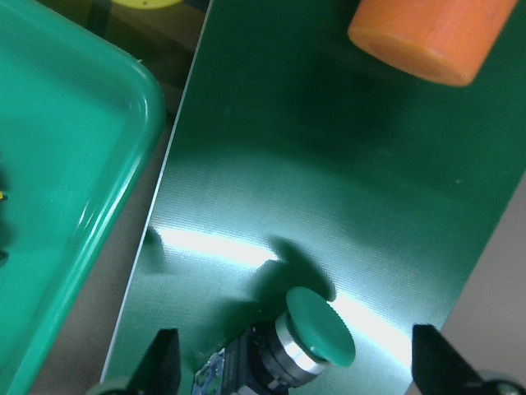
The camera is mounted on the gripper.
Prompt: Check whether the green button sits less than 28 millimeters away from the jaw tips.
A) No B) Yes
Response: B

